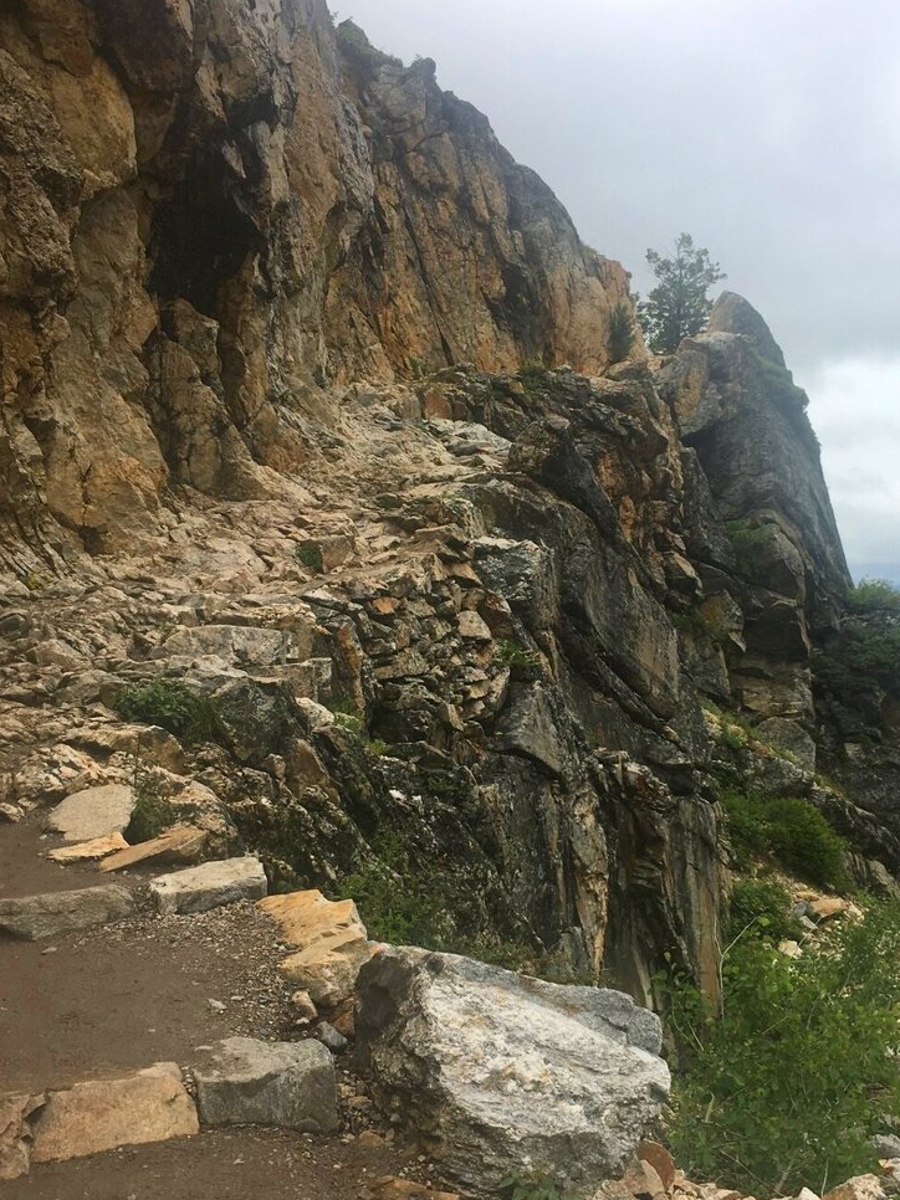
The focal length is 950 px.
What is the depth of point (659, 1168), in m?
4.164
